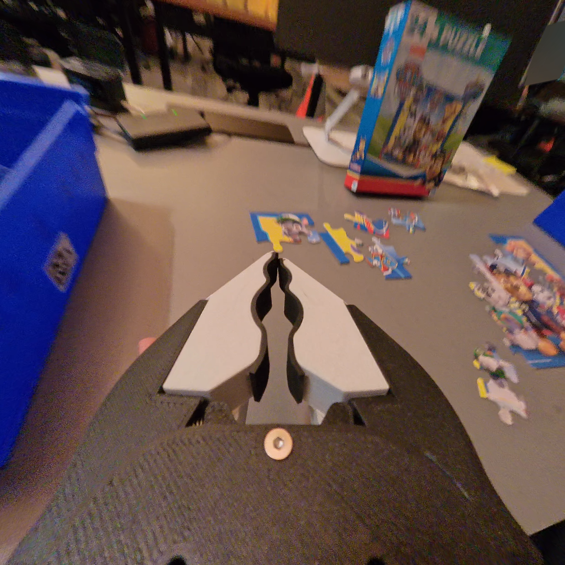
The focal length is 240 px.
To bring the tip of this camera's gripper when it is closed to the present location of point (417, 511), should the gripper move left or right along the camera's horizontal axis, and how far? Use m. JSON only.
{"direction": "right", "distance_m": 0.024}

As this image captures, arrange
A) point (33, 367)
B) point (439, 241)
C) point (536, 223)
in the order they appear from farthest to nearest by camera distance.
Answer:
point (536, 223) → point (439, 241) → point (33, 367)

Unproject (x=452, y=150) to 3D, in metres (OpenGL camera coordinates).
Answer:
(0.294, 0.228, -0.410)

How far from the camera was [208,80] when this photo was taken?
9.156ft

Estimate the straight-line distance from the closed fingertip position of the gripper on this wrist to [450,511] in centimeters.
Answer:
12.7

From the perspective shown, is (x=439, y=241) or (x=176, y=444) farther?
(x=439, y=241)

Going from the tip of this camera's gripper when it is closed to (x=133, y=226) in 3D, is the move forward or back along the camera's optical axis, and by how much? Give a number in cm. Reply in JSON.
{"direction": "forward", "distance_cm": 11.2}

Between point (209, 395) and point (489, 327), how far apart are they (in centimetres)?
35.0

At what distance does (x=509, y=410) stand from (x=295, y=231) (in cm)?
29.0

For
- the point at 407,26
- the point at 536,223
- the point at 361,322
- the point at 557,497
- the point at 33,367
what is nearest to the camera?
the point at 361,322

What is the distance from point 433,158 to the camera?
408 millimetres

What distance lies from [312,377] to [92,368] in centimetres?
18.4

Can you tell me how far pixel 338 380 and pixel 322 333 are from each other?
0.02 m

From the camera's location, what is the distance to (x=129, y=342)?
190 millimetres

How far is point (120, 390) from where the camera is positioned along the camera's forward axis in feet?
0.21

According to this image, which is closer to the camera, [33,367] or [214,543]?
[214,543]

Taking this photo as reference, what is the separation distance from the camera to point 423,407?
0.06 meters

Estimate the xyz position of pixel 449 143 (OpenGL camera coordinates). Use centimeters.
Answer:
(28.2, 23.5, -40.0)

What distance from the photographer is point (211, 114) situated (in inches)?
19.60

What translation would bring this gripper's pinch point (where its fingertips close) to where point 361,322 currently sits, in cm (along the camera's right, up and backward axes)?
(2.9, -2.9, 6.6)

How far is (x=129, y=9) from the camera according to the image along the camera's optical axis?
1252 mm

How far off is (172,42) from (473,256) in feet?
14.57

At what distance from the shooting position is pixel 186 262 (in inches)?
9.88

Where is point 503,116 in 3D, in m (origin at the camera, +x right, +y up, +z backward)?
(1.867, 1.409, -2.007)

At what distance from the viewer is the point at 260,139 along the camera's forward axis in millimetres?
481

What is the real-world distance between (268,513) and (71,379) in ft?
0.64

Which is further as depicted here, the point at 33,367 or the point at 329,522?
the point at 33,367
